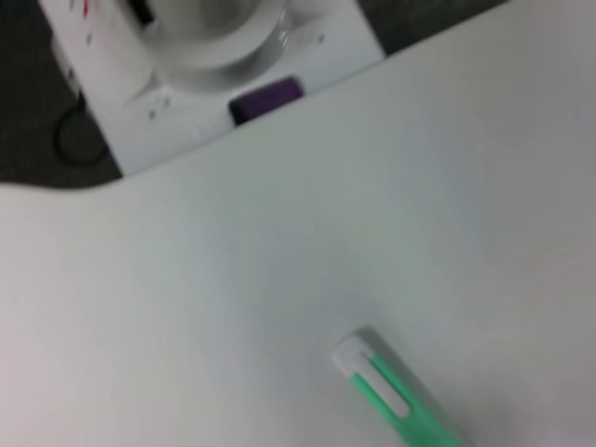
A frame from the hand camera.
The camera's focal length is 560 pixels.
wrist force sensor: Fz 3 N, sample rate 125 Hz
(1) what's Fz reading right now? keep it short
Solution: 3 N
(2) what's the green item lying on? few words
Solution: a white tabletop
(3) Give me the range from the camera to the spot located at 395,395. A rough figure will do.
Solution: 22 cm
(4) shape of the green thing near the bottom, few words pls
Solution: long and thin, pen-like
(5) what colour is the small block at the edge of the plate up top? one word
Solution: Purple
